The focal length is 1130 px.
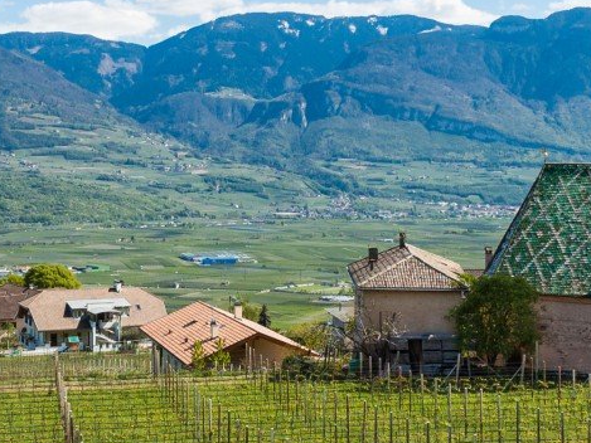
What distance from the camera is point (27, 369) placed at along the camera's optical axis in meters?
59.8

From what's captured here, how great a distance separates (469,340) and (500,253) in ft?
17.3

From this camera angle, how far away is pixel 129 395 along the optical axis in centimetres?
4649

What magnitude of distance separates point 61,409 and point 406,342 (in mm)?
19303

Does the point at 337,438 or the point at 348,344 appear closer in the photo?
the point at 337,438

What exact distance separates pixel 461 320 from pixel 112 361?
72.6 feet

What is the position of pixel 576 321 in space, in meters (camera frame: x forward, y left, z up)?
(49.53, -12.18, -4.32)

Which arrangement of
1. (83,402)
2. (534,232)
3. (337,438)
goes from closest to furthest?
(337,438) < (83,402) < (534,232)

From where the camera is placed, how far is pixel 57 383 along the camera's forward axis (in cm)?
4895

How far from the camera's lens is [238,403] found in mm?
42843

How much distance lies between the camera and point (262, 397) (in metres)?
44.6

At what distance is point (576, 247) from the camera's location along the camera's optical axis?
51.1m

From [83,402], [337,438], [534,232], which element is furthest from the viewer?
[534,232]

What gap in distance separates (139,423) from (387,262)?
21330 millimetres

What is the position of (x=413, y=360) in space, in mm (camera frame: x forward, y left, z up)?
(53934, -5577, -6522)

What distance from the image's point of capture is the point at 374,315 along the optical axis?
55112 millimetres

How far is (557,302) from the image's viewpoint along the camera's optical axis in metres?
50.0

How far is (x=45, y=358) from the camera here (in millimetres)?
67231

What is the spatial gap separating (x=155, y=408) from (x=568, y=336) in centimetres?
1852

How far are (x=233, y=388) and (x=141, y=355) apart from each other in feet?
62.6

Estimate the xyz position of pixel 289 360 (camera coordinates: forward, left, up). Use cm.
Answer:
(5432, 29, -656)

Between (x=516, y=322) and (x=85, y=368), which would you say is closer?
(x=516, y=322)

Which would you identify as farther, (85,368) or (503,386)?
(85,368)
